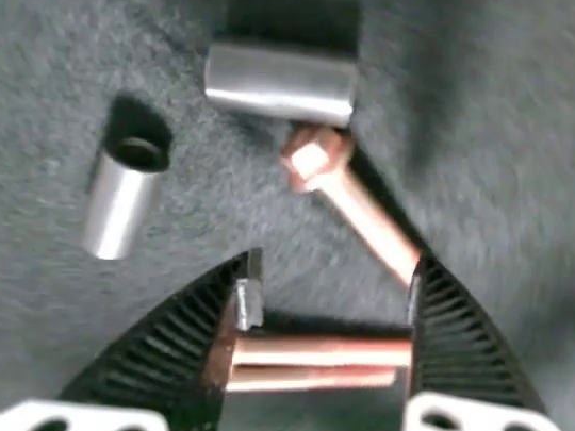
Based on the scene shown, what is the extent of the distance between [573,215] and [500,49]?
50 mm

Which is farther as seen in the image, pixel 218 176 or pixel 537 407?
pixel 218 176

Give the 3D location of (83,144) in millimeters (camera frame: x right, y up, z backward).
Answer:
(-60, 21, -142)

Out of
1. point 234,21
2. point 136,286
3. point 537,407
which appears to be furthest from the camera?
point 136,286

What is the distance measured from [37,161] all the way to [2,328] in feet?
0.269

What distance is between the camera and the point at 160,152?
5.42 inches

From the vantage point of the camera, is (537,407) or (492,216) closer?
(537,407)

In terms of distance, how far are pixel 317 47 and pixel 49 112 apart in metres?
0.079

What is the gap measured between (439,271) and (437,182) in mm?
27

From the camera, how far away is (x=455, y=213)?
0.135 m

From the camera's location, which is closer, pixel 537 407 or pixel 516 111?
pixel 537 407

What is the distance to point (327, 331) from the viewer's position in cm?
16.5

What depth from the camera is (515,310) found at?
148mm

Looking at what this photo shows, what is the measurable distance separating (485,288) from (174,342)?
0.096 metres

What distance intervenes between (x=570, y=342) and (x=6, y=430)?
0.151 meters

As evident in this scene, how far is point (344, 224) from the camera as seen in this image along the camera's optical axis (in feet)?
0.468

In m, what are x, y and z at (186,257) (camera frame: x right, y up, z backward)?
(-0.033, -0.013, -0.158)

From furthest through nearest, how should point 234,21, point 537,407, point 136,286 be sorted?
point 136,286, point 234,21, point 537,407

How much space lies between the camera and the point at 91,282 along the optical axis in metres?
0.171

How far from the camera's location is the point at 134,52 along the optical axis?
12.6 centimetres

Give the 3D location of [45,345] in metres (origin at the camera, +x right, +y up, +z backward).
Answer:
(-0.095, -0.051, -0.192)

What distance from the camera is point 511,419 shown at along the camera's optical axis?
0.253 ft

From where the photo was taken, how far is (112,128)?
0.138 m
